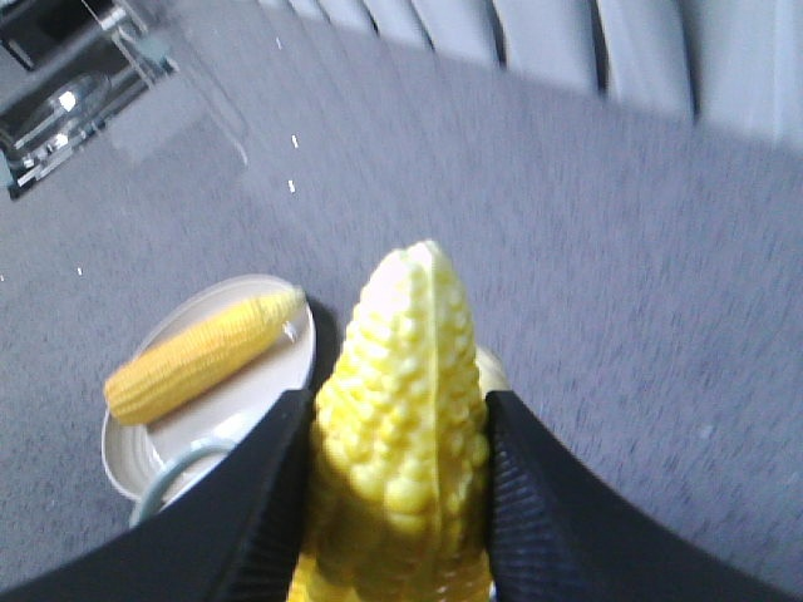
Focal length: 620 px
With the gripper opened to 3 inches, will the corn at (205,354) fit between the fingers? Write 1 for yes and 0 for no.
1
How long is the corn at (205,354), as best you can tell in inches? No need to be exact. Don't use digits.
Seven inches.
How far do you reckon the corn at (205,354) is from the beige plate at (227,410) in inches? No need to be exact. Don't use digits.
Two inches.
